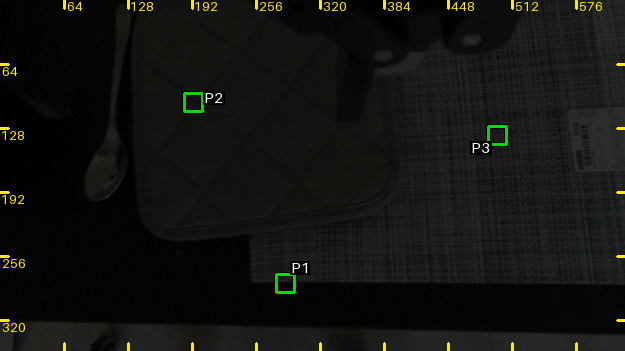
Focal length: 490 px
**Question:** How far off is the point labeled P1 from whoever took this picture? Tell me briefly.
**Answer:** Somewhere near 364 mm.

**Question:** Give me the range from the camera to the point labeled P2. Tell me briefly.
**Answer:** 383 mm.

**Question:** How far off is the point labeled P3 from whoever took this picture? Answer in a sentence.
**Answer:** It's about 357 mm away.

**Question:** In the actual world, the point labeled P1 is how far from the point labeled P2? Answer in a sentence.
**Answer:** My estimate is 157 mm.

